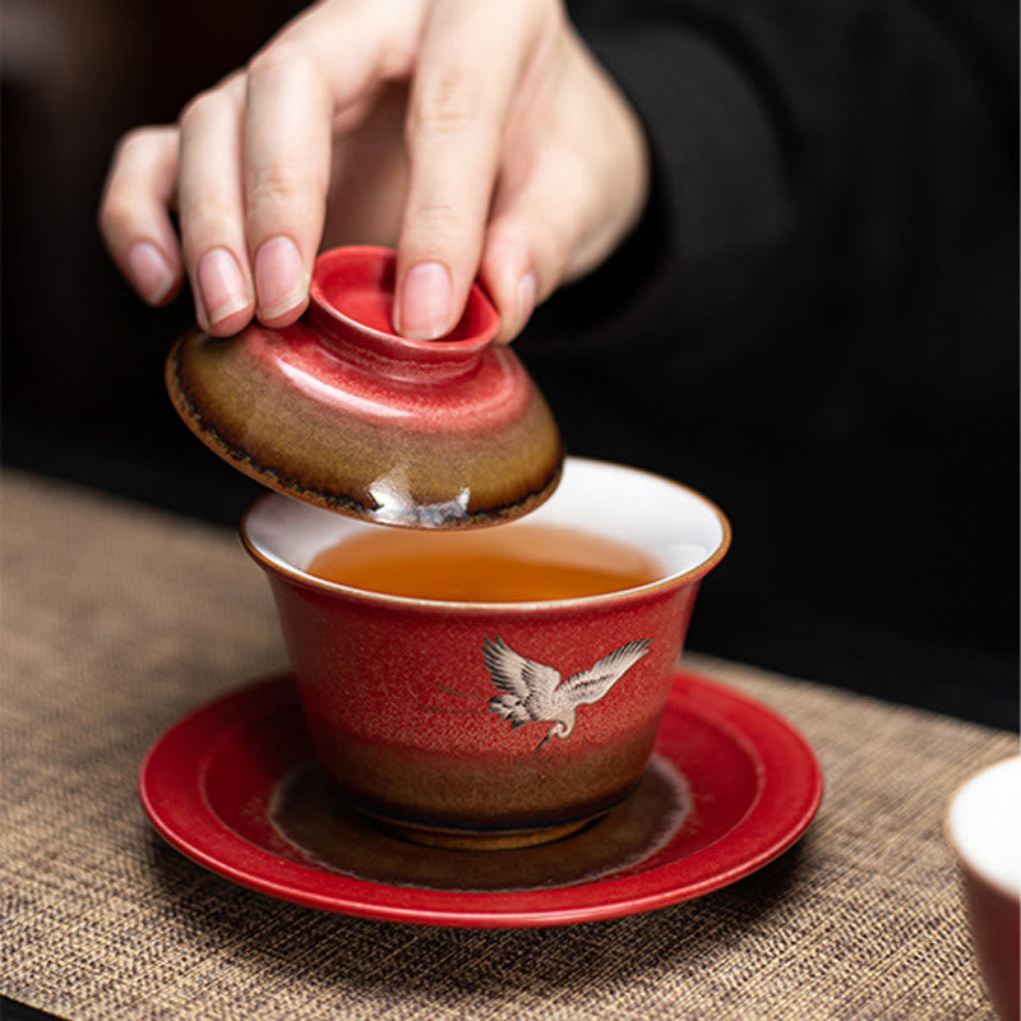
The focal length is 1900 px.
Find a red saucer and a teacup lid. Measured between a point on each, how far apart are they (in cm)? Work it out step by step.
Red saucer: at (680, 865), depth ≈ 32.3 cm
Teacup lid: at (373, 407), depth ≈ 33.3 cm
Offset across the image ≈ 9.5 cm
Depth offset = 33.3 - 32.3 = 1.0 cm
Total distance = √(offset across the image² + depth offset²) = √(9.5² + 1.0²) = 9.6 cm
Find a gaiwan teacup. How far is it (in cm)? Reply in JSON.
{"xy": [490, 650], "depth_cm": 32.8}
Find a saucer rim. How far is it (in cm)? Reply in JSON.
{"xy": [485, 909], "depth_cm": 30.7}
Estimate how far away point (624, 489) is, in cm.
38.8
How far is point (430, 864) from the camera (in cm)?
34.0
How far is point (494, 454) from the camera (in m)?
0.341
